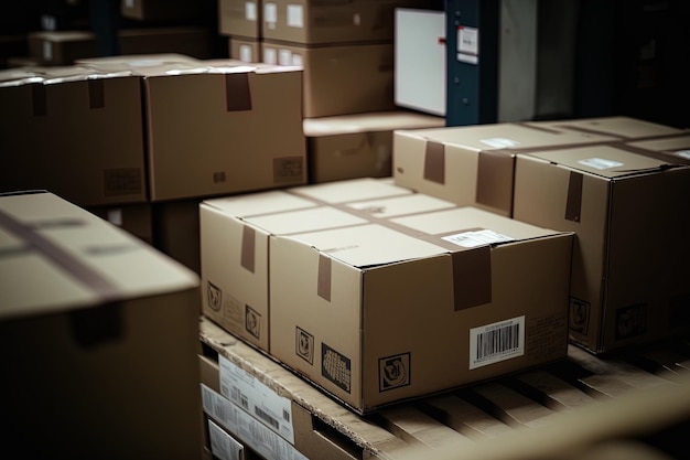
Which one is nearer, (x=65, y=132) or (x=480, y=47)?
(x=65, y=132)

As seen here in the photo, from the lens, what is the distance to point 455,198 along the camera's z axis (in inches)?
92.1

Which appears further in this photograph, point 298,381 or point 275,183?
point 275,183

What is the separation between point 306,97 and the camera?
3150 mm

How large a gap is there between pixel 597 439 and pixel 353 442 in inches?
50.6

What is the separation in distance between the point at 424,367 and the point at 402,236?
0.95 ft

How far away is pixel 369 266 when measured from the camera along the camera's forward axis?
172 cm

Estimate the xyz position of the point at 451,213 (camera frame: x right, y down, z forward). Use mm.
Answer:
(257, -40, 2170)

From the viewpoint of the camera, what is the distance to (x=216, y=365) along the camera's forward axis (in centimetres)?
224

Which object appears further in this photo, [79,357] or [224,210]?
[224,210]

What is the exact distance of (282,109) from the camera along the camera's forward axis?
2506 mm

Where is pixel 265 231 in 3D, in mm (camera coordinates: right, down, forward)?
(-182, 3, 2051)

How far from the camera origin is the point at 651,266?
6.72ft

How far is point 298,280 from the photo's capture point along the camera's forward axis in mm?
1914

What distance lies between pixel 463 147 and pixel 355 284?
0.71 m

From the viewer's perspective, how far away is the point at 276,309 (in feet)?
6.64

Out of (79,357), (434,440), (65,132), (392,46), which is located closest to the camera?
(79,357)

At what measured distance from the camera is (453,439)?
1.72 meters

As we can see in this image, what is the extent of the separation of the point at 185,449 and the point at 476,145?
4.76ft

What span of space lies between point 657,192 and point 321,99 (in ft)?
4.71

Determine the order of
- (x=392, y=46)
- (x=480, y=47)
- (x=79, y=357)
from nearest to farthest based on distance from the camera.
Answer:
1. (x=79, y=357)
2. (x=480, y=47)
3. (x=392, y=46)

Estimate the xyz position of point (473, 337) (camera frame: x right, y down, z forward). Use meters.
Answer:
(0.27, 0.22, 1.87)

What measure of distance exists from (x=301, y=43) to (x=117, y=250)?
2.12 meters
